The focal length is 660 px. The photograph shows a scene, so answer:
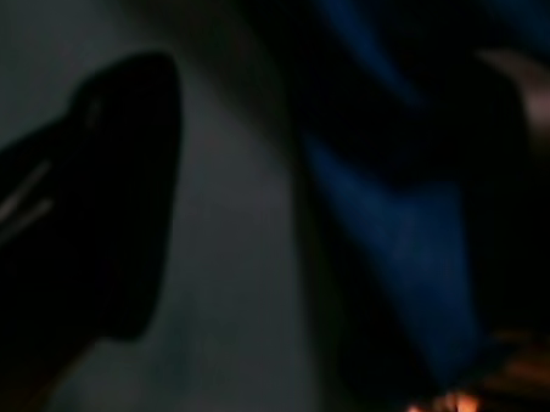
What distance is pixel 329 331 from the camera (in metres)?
0.162

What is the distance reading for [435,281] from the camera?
0.162 meters

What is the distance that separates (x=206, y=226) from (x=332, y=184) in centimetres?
3.2

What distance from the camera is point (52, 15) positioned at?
6.00 inches

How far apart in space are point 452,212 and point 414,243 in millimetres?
14

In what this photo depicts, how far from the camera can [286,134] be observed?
164 millimetres

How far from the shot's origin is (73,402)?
14.7cm

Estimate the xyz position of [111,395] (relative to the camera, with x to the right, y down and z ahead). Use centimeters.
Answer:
(-3.4, 4.0, 14.9)

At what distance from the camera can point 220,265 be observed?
157 mm

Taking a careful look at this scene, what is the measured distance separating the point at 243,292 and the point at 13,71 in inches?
2.80

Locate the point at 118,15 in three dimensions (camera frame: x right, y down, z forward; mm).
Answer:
(-36, -45, 156)

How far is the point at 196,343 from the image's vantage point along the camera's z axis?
155mm

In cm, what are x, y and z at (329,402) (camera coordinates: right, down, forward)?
(1.4, 4.7, 16.1)

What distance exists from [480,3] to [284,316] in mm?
98

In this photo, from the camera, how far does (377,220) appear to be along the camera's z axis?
0.163 metres

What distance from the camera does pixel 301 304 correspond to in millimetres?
161

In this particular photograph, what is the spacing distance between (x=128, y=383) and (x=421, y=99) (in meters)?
0.096

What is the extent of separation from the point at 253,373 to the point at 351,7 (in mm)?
93
